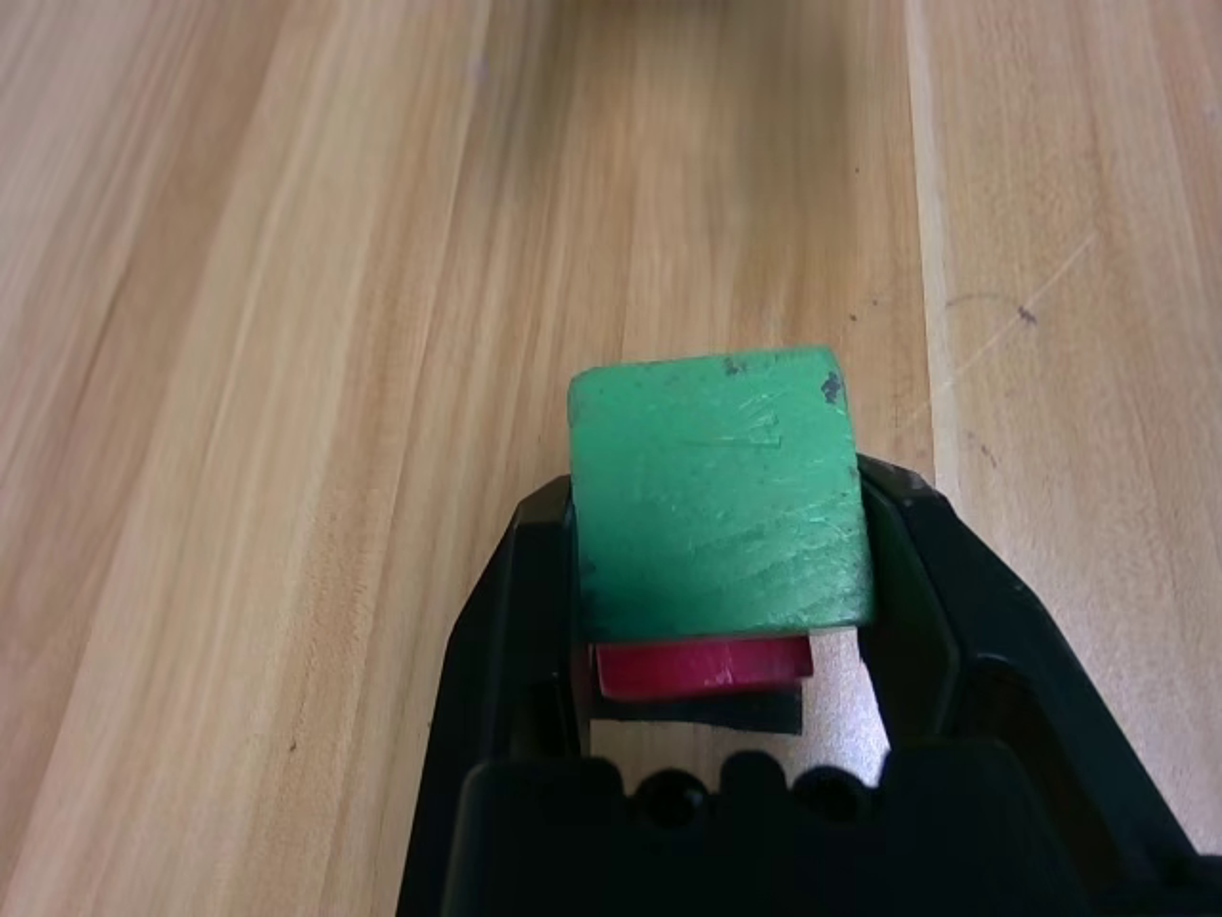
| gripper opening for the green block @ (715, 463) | 42mm |
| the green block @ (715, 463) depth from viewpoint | 114mm |
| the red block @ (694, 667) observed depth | 115mm |
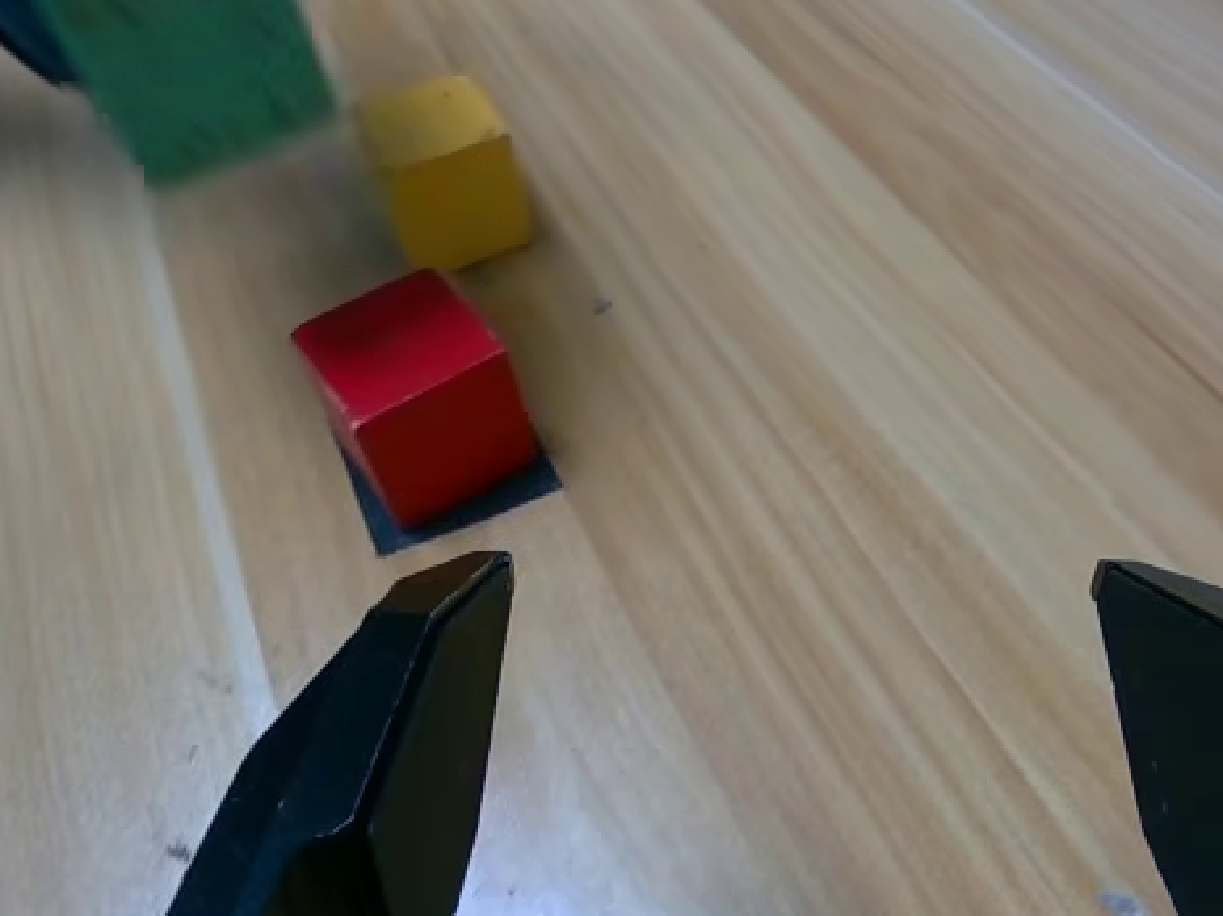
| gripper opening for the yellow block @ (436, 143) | 40mm |
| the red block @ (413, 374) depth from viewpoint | 237mm |
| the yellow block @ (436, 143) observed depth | 296mm |
